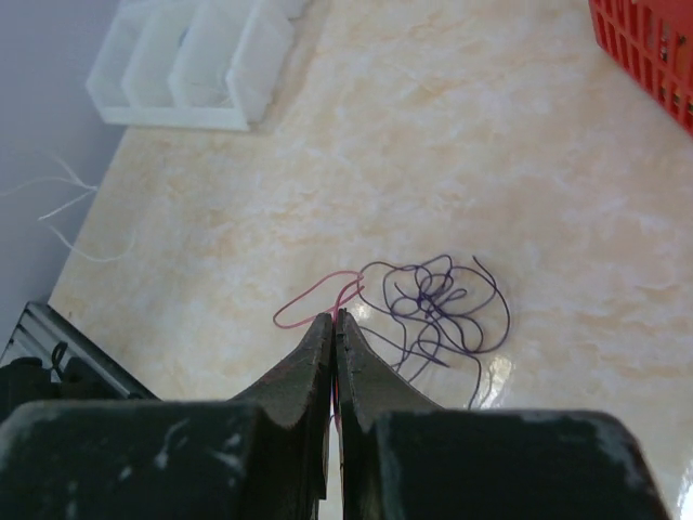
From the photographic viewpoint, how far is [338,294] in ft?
1.466

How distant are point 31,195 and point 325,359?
813 millimetres

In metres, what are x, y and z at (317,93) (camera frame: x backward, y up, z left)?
(-0.539, 0.216, 0.036)

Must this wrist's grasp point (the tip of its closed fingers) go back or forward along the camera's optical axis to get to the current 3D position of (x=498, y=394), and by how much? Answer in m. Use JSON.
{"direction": "forward", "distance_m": 0.197}

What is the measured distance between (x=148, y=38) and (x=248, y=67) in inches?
9.29

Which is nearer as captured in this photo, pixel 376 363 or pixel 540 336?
pixel 376 363

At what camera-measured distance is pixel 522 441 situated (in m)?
0.032

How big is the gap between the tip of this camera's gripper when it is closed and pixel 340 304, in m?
0.294

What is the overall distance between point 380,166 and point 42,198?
24.26 inches

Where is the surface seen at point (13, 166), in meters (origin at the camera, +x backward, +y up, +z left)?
(-0.678, 0.157, 0.538)

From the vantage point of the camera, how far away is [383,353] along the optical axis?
405 mm

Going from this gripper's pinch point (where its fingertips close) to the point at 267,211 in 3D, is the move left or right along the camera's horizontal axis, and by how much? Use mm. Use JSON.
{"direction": "left", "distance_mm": 94}

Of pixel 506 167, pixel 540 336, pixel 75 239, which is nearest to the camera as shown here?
pixel 540 336

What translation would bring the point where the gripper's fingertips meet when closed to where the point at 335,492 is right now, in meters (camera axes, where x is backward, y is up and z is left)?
(0.053, -0.032, -0.001)

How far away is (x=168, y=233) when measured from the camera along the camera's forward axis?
61.5cm

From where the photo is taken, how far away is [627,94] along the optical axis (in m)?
0.357

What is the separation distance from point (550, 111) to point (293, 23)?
39.2cm

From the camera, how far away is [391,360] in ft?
1.310

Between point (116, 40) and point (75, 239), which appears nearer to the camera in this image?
point (116, 40)

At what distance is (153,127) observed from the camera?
0.710 meters

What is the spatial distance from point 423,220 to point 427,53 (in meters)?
0.199

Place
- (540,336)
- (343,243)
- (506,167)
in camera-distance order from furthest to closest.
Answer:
(343,243) → (506,167) → (540,336)

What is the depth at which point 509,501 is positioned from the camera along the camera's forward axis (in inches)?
1.17

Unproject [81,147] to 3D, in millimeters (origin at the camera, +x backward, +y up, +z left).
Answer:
(-744, 205, 469)

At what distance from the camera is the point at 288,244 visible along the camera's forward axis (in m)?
0.498

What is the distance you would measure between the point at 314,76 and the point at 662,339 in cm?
47.3

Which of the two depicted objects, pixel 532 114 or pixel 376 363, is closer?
pixel 376 363
